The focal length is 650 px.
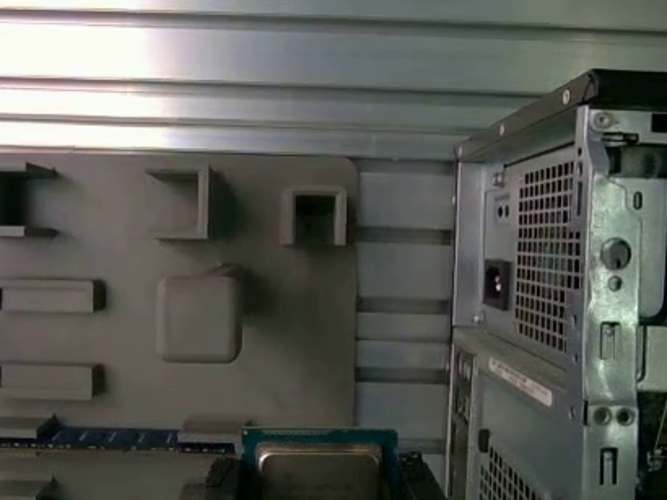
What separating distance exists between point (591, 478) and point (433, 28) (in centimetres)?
26.0

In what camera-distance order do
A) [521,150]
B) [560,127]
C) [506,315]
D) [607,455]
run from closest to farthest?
[607,455], [560,127], [521,150], [506,315]

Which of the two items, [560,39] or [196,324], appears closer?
[196,324]

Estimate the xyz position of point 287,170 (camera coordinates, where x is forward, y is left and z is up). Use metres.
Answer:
(0.362, 0.027, 0.045)

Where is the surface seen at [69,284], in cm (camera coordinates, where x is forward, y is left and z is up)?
(34.3, 14.5, -1.9)

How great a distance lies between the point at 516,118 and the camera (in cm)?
26.9

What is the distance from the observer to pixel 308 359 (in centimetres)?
36.4

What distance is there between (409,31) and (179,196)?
162 mm

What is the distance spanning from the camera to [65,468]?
35.5cm

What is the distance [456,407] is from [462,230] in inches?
3.82

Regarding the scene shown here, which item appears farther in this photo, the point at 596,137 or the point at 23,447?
the point at 23,447

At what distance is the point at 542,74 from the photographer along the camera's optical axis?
37.6cm

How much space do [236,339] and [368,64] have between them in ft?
0.682

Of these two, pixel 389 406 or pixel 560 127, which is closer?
pixel 560 127

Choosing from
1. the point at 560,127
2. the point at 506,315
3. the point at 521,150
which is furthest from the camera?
the point at 506,315

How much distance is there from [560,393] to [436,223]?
6.56 inches

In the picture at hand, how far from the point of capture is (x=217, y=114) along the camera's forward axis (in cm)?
36.5

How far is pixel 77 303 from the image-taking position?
0.345 metres

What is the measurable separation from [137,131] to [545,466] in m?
0.270

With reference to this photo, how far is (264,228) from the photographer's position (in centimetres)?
36.1

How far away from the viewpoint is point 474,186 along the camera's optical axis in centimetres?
36.4

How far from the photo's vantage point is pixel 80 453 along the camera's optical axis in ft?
1.166

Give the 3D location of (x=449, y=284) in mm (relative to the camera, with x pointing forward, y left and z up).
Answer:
(374, -66, -19)
